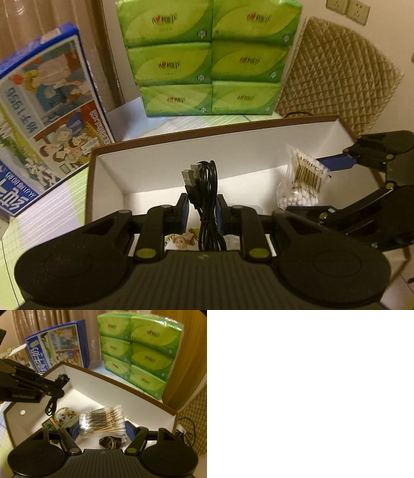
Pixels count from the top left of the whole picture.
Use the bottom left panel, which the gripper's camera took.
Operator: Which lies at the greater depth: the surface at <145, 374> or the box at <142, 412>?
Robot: the surface at <145, 374>
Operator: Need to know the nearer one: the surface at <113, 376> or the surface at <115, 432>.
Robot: the surface at <115, 432>
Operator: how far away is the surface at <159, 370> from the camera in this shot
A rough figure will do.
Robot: approx. 24 cm
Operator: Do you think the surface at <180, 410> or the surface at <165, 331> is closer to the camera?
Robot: the surface at <165, 331>
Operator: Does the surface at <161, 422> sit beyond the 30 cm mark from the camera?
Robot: nope
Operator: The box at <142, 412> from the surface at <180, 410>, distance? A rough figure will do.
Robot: approx. 64 cm
